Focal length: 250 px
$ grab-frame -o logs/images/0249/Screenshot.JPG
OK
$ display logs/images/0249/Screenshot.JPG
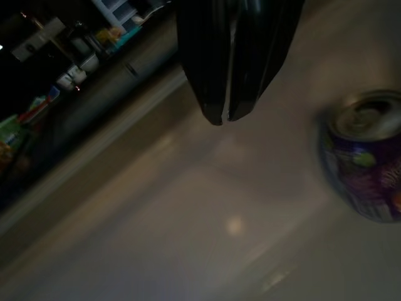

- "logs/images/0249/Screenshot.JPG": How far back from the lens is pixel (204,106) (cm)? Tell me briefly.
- By my estimate, pixel (204,106) is 8.3 centimeters from the camera.
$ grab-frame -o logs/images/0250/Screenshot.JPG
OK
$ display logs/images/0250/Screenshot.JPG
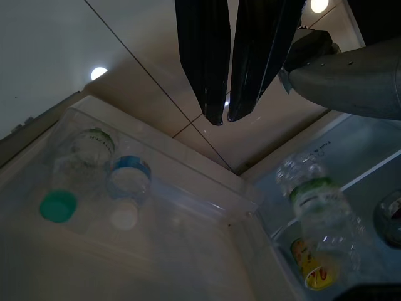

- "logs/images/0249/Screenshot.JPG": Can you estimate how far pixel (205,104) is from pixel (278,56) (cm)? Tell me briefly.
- The estimated distance from pixel (205,104) to pixel (278,56) is 2.6 centimeters.
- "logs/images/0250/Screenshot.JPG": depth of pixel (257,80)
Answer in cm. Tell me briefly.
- The camera's distance to pixel (257,80) comes out to 7.9 centimeters.
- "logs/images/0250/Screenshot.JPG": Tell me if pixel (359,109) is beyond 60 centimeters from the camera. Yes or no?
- No.
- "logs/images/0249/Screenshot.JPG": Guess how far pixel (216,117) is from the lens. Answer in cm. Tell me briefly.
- The camera is separated from pixel (216,117) by 8.8 centimeters.
